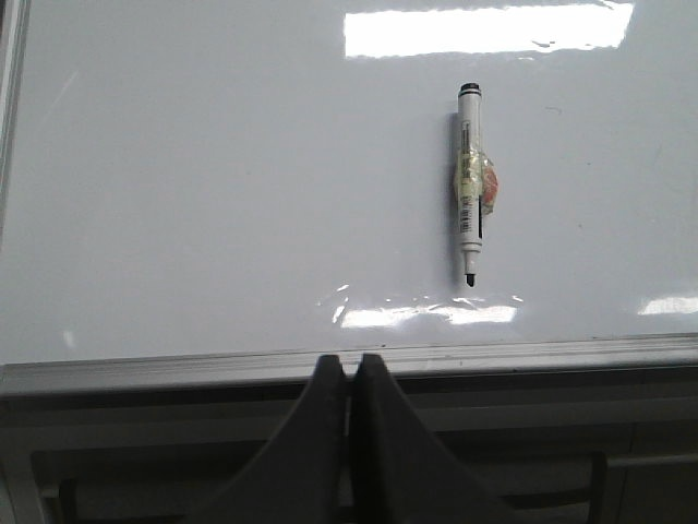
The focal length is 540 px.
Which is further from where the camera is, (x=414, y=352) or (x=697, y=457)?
(x=697, y=457)

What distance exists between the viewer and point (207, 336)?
0.338m

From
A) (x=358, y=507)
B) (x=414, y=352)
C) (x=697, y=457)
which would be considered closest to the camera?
(x=358, y=507)

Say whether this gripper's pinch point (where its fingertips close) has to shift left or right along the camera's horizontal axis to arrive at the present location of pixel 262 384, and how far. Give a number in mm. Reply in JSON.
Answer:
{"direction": "left", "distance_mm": 53}

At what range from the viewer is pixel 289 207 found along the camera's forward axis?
359 millimetres

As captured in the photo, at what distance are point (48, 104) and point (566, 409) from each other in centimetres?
41.2

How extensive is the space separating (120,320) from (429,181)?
0.720 feet

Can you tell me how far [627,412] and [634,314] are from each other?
7.7 cm

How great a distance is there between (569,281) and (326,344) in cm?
16.7

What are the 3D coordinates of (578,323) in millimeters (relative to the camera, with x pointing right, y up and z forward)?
(150, -55, 354)

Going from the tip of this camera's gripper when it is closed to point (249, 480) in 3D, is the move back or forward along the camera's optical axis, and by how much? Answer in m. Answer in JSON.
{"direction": "back", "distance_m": 0.048}

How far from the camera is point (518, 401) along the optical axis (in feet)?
1.185

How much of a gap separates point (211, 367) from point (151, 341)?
42 millimetres

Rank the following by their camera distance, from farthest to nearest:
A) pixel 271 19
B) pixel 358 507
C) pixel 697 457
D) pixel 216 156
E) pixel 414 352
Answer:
pixel 697 457 → pixel 271 19 → pixel 216 156 → pixel 414 352 → pixel 358 507

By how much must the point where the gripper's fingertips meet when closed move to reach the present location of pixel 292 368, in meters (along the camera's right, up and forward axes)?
(-0.035, -0.046, 0.217)

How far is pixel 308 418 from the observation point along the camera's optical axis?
0.085 m

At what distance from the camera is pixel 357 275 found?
35.1cm

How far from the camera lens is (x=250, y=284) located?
1.136 feet

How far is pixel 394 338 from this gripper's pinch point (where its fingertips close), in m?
0.231

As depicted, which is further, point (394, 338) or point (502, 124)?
point (502, 124)

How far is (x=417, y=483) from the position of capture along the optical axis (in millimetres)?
69

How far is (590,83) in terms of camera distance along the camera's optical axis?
39.3 cm

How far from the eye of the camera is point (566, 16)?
0.405 meters

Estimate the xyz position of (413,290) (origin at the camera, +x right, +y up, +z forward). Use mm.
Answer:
(42, -33, 351)

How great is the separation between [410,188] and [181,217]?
0.154m

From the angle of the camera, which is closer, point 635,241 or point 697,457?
point 635,241

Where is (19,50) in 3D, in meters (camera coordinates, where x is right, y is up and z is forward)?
(-0.231, 0.132, 0.380)
